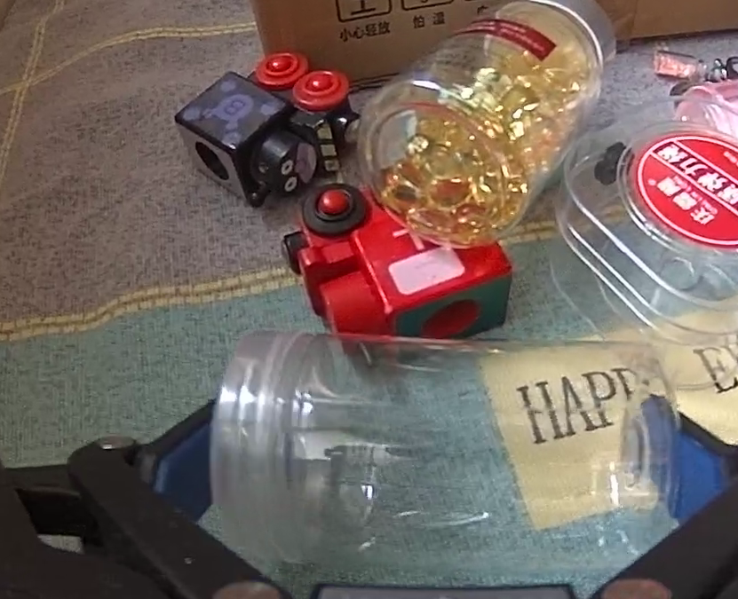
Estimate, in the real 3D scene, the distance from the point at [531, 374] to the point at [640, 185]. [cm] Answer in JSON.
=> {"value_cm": 7}
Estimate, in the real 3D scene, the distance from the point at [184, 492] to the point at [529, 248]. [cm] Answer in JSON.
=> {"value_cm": 13}
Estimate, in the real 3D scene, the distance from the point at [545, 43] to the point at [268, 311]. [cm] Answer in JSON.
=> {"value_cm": 11}
